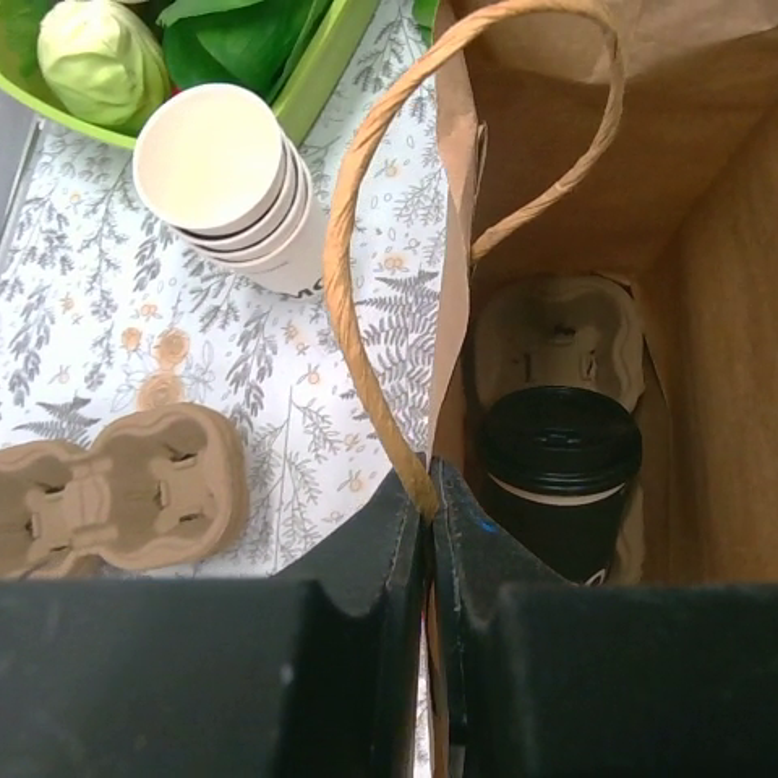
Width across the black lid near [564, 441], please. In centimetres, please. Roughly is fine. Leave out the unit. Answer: 8
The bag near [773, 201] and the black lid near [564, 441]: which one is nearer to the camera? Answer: bag
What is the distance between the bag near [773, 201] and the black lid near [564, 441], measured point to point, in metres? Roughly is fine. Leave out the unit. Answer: 0.14
